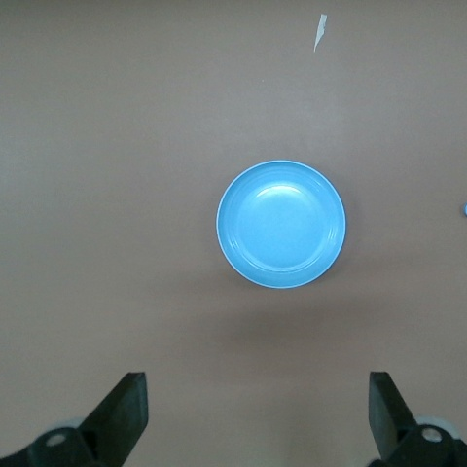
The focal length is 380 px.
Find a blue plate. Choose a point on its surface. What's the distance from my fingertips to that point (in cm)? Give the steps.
Where the fingertips would meet: pixel (259, 380), depth ≈ 16.4 cm
Blue plate: pixel (282, 224), depth ≈ 59.1 cm
Forward = object depth - fingertip depth = 59.1 - 16.4 = 42.7 cm
Right of the fingertips ≈ 0.9 cm
Down from the fingertips ≈ -8.3 cm
Distance = √(forward² + right² + down²) = √(42.7² + 0.9² + (-8.3)²) = 43.5 cm
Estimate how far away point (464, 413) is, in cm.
63.7
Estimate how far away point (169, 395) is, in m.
0.641
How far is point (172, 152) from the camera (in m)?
0.585
